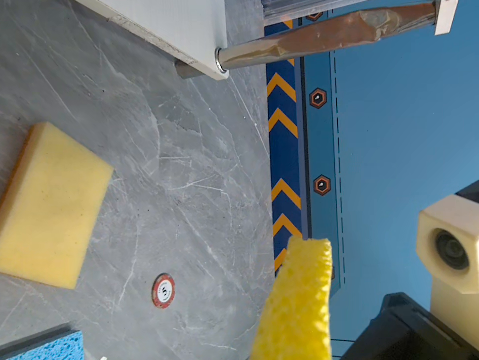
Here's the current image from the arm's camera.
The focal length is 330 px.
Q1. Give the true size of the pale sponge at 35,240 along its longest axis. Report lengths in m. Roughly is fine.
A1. 0.11 m

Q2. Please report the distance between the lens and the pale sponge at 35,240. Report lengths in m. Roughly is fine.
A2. 0.26 m

